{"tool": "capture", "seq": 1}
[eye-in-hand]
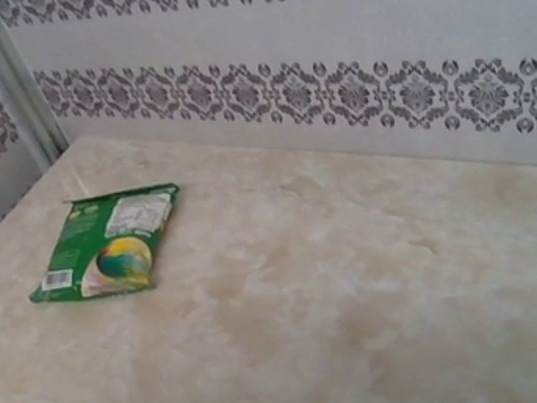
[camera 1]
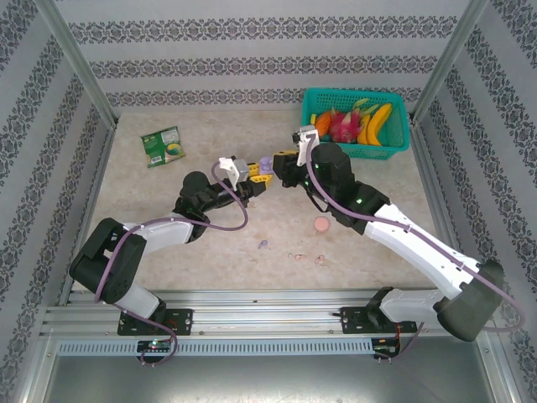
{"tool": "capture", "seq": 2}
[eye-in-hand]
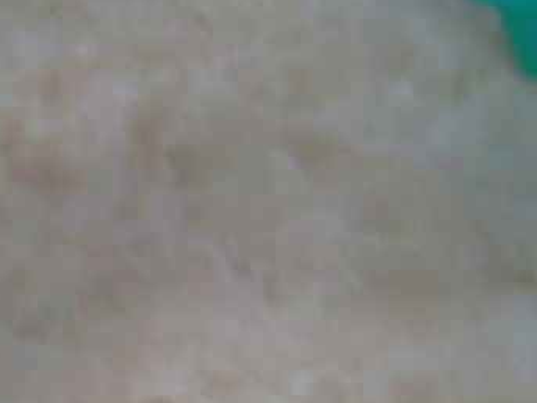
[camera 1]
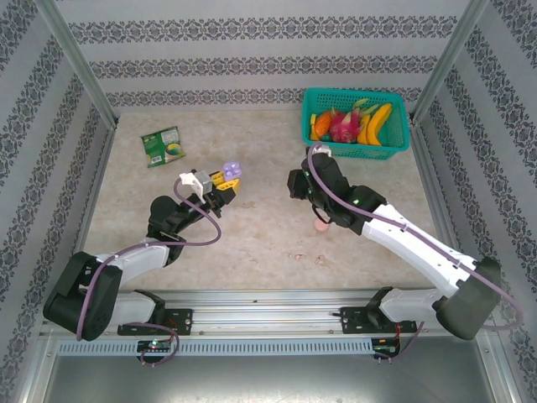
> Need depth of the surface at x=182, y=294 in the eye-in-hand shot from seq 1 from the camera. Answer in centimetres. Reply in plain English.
The estimated depth of the surface at x=182, y=294 in the eye-in-hand shot from seq 1 from the camera is 57.3 cm.
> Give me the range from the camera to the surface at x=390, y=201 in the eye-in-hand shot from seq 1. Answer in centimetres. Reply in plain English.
In camera coordinates, the surface at x=390, y=201 in the eye-in-hand shot from seq 1 has a depth of 60.0 cm.
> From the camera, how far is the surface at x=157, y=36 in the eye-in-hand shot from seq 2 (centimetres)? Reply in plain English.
Relative to the camera, the surface at x=157, y=36 in the eye-in-hand shot from seq 2 sits at a depth of 50.3 cm.
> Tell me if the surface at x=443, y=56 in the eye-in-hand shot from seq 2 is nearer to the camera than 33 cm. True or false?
False
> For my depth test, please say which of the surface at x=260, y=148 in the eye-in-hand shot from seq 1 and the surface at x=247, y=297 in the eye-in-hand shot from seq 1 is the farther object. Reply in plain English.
Between the surface at x=260, y=148 in the eye-in-hand shot from seq 1 and the surface at x=247, y=297 in the eye-in-hand shot from seq 1, the greater distance from the camera belongs to the surface at x=260, y=148 in the eye-in-hand shot from seq 1.
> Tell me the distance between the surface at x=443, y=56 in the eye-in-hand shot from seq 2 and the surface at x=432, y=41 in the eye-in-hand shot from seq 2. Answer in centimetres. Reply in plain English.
The vector from the surface at x=443, y=56 in the eye-in-hand shot from seq 2 to the surface at x=432, y=41 in the eye-in-hand shot from seq 2 has a length of 1.5 cm.
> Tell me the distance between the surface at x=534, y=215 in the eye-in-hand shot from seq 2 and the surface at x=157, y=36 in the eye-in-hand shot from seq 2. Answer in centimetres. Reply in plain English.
Between the surface at x=534, y=215 in the eye-in-hand shot from seq 2 and the surface at x=157, y=36 in the eye-in-hand shot from seq 2, the distance is 31.0 cm.
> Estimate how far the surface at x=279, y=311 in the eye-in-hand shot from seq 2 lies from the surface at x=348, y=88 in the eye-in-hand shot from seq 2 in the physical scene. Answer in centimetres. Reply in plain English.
The distance of the surface at x=348, y=88 in the eye-in-hand shot from seq 2 from the surface at x=279, y=311 in the eye-in-hand shot from seq 2 is about 15.8 cm.
